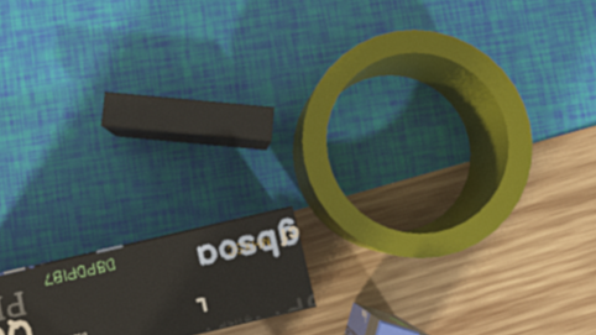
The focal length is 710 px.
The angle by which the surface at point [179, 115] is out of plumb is 90 deg.
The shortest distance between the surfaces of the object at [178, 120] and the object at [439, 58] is 12 millimetres.
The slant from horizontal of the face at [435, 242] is 0 deg.
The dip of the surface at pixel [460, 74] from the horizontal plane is 90 deg.
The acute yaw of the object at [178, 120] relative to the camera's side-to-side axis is 5 deg.
